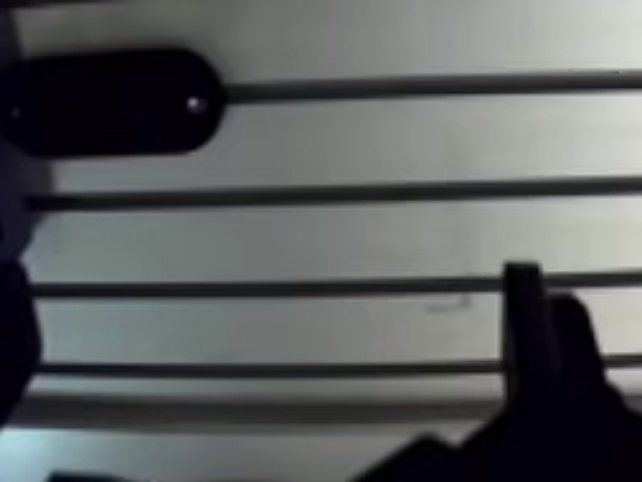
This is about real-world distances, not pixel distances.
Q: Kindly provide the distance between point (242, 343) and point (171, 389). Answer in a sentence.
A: It's about 5.4 centimetres.
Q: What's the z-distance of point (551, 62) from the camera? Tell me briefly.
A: About 38.6 centimetres.
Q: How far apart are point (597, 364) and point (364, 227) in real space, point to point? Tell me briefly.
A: 30.3 centimetres
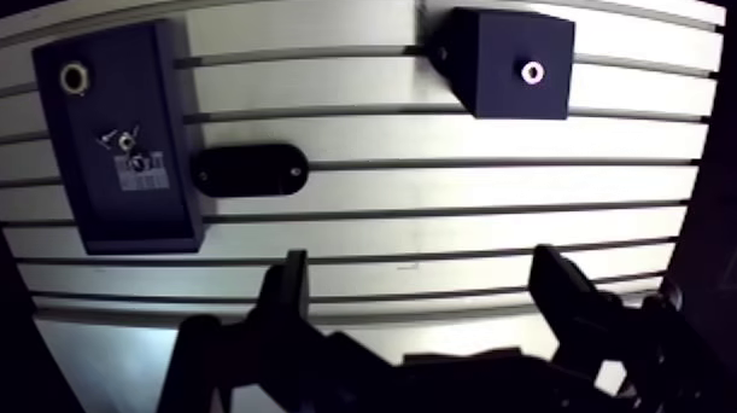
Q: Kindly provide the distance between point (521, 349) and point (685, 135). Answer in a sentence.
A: It's about 31.1 centimetres.
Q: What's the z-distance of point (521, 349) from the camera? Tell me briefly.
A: About 51.7 centimetres.
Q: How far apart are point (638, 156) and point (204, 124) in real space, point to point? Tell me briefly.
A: 42.3 centimetres
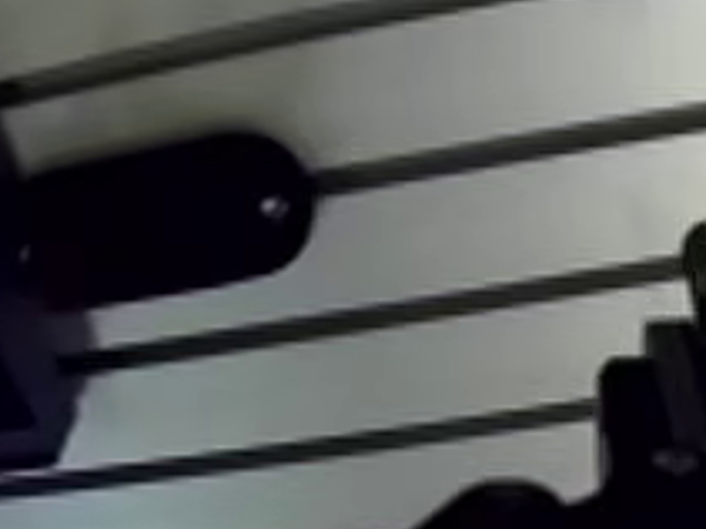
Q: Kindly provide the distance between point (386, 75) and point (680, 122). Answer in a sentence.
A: It's about 8.8 centimetres.
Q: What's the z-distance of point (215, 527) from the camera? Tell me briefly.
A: About 47.1 centimetres.
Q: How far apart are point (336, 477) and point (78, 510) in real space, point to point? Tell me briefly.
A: 10.3 centimetres
